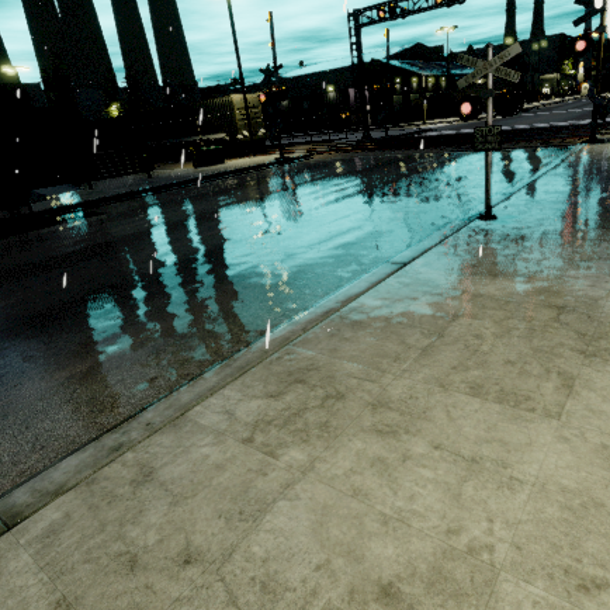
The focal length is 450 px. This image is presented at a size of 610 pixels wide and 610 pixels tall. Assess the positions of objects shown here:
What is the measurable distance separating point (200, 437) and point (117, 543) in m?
0.88

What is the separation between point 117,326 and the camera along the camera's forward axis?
6367 mm

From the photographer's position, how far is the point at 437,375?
12.1 feet

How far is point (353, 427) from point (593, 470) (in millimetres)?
1506

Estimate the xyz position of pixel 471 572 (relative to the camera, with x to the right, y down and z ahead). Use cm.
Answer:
(80, 127, 216)

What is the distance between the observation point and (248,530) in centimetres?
261

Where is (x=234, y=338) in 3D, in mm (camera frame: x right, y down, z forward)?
(-841, 379, 5519)

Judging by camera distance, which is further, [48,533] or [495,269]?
[495,269]

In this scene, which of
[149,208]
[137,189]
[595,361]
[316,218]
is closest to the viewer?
[595,361]

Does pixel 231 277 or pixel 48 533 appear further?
pixel 231 277

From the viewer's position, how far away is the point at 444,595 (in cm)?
209

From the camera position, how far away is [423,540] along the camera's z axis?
2361 millimetres

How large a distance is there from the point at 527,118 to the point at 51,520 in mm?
47419

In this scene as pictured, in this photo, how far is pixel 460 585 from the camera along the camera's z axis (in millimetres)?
2121

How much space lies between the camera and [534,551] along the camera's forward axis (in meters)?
2.20

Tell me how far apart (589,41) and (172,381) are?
724 inches

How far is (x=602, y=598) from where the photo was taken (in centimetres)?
196

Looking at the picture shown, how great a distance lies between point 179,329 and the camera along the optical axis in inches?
236

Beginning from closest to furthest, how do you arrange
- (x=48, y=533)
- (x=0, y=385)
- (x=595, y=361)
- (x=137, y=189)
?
1. (x=48, y=533)
2. (x=595, y=361)
3. (x=0, y=385)
4. (x=137, y=189)

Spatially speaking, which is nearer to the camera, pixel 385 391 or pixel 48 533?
pixel 48 533

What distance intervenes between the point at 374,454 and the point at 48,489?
215 centimetres

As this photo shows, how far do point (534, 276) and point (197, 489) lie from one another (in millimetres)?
4458

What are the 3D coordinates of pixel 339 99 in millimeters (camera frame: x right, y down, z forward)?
(4842, -28684, 60722)
